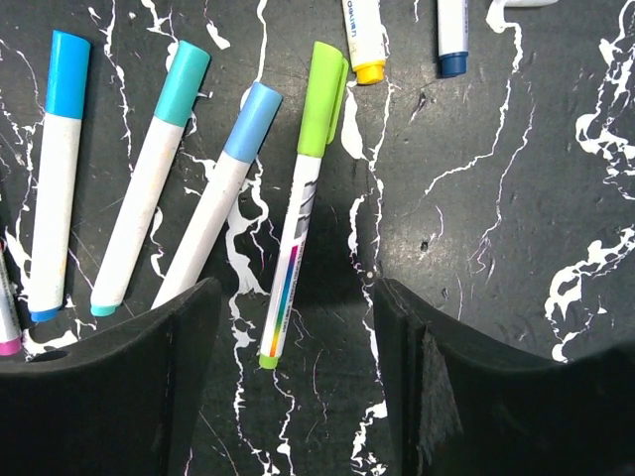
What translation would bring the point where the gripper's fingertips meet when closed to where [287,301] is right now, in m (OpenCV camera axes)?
(-0.006, 0.010, 0.023)

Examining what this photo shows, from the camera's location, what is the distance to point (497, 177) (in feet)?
0.55

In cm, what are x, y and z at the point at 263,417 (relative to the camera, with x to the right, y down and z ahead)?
(-2.8, 9.1, 20.1)

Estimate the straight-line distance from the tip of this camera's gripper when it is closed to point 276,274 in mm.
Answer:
24

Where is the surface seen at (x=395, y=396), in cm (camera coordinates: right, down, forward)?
(2.2, 4.5, 11.3)

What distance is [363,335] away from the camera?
7.41 inches

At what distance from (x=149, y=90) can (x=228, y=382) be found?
5.47 inches

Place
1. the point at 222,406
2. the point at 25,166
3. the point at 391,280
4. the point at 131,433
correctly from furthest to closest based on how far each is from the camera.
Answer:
1. the point at 222,406
2. the point at 25,166
3. the point at 391,280
4. the point at 131,433

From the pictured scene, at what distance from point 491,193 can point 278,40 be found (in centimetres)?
11.0

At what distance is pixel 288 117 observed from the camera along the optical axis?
0.16m

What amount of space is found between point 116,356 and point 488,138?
0.16 m

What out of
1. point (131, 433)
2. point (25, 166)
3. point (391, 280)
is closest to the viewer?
point (131, 433)

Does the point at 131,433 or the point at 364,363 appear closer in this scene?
the point at 131,433

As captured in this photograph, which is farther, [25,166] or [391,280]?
[25,166]

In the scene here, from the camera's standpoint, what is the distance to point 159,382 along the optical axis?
8.6 centimetres

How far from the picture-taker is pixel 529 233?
0.17 meters

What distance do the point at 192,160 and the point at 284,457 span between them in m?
0.16

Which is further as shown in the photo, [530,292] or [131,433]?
[530,292]

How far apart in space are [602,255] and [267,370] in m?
0.17

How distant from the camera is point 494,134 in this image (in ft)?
0.53

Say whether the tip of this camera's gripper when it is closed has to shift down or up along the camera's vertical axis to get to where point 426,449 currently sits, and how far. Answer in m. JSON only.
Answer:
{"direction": "down", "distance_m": 0.029}

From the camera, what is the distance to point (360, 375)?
0.20m

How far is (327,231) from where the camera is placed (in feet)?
0.57

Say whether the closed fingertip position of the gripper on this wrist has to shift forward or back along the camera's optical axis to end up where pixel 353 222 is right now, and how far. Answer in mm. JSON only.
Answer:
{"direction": "forward", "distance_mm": 23}

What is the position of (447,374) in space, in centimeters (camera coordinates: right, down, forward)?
(2.4, 2.5, 7.2)

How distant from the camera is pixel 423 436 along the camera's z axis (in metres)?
0.09

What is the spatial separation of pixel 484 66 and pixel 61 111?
0.549 ft
